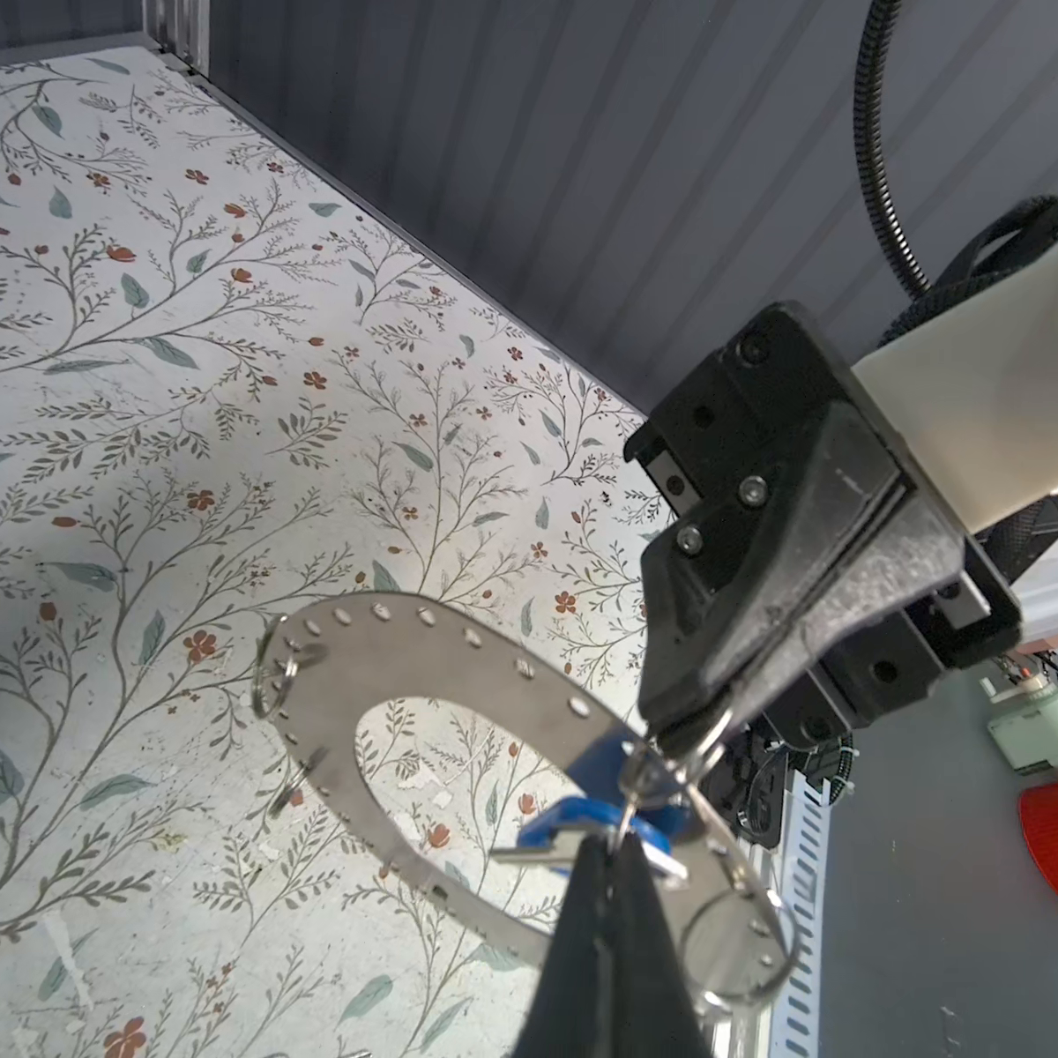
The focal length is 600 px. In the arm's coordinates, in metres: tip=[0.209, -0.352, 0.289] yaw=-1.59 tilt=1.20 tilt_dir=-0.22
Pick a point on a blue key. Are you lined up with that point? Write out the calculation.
Blue key: pixel (564, 818)
Spot straight below the gripper: (333, 991)
Error right in the image ≈ -0.002 m
Error up in the image ≈ 0.010 m
Image right, in the arm's axes = (cos(yaw), sin(yaw)) = (cos(-1.59), sin(-1.59)) = (-0.019, -1.000)
Image up, in the arm's axes = (-sin(yaw), cos(yaw)) = (1.000, -0.019)
Move = error right × image right + error up × image up = -0.002 × (-0.019, -1.000) + 0.010 × (1.000, -0.019) = (0.010, 0.002) m
Goal = tip + move = (0.209, -0.352) + (0.010, 0.002) = (0.219, -0.350) m
Length of the move = √(0.010² + 0.002²) = 0.010 m
Lined up (within 0.02 m)? 0.010 < 0.02, so yes
